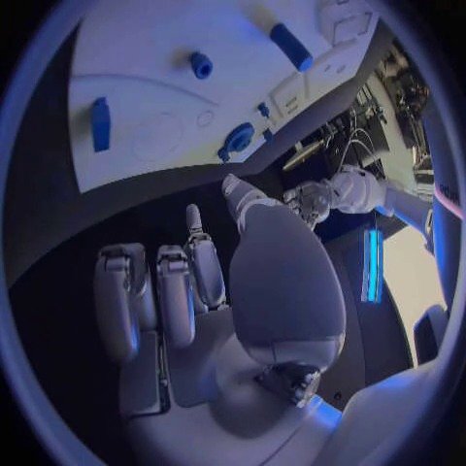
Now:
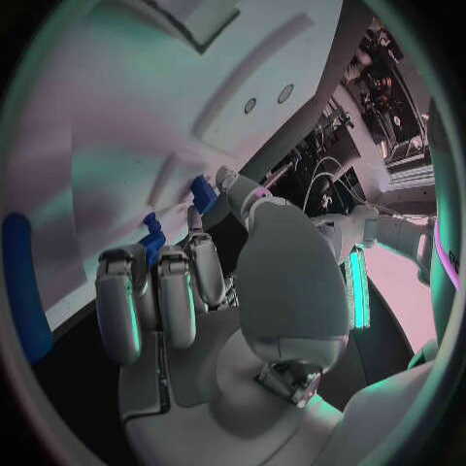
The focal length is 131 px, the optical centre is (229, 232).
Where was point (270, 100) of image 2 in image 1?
[332, 72]
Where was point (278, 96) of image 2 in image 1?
[336, 71]
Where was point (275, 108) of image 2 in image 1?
[332, 77]
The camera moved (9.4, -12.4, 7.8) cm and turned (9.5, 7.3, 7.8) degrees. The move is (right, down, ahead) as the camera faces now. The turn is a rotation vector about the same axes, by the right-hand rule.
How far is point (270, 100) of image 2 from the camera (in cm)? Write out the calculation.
Match in image 1: (332, 72)
Lens distortion: too large to triangulate
Depth: about 9.8 cm
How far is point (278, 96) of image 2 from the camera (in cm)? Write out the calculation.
Match in image 1: (336, 71)
Lens distortion: too large to triangulate
Depth: about 9.7 cm
